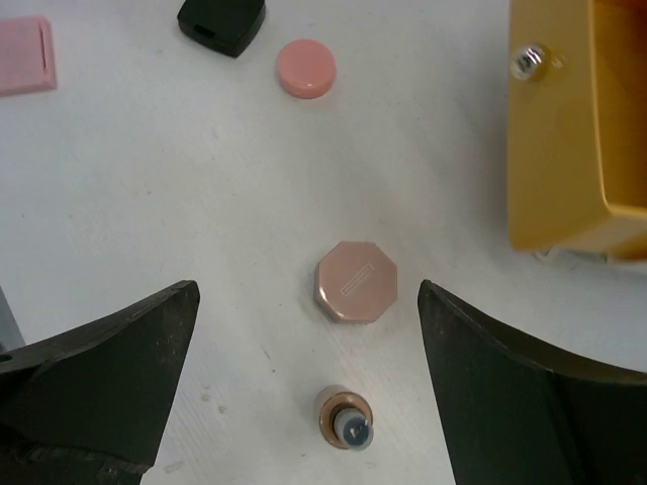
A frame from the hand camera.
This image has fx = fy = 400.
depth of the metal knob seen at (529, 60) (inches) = 9.3
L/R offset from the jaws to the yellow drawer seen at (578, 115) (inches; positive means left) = -5.6
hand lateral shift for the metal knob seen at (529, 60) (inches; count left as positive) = -5.1
